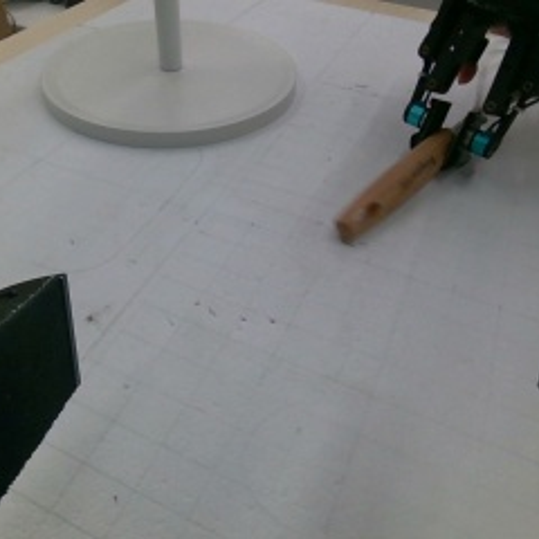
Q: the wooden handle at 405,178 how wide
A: About 2.2 centimeters.
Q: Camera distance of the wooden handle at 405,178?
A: Around 30.2 centimeters.
